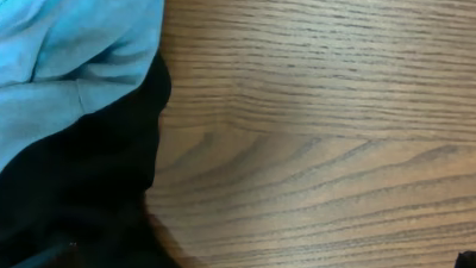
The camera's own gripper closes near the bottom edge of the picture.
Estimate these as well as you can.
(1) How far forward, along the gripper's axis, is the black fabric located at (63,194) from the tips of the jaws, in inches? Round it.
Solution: 4 inches
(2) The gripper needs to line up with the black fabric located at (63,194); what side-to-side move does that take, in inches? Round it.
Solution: 4 inches left
